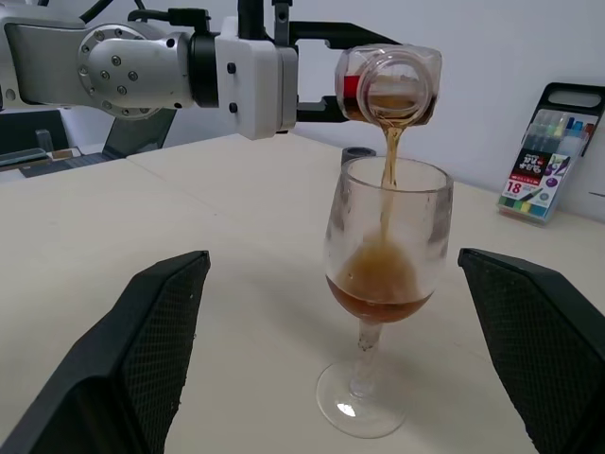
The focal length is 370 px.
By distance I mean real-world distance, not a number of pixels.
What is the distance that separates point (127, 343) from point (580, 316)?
78 millimetres

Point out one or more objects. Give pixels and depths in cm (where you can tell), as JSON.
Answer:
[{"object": "drink", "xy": [389, 165]}, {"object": "brown pool", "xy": [377, 288], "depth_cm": 21.1}]

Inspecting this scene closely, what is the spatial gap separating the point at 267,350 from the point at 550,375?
0.257 meters

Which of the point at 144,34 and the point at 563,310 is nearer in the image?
the point at 563,310

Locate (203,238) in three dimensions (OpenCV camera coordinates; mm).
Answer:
(-117, 15, 461)

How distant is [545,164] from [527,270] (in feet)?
1.787

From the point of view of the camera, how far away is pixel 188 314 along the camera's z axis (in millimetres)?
84

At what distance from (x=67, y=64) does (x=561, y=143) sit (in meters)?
0.590

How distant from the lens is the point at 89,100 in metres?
0.245

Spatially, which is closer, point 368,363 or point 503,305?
point 503,305

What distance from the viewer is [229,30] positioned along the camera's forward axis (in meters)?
0.218

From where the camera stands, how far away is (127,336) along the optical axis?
6.1 centimetres

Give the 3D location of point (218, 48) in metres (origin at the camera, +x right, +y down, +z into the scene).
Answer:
(-0.046, -0.104, 0.216)

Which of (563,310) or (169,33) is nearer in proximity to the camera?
(563,310)

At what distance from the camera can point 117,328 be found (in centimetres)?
6.3

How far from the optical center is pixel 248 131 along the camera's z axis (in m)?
0.219

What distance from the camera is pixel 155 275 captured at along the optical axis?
77 millimetres

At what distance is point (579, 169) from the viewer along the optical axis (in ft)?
1.799
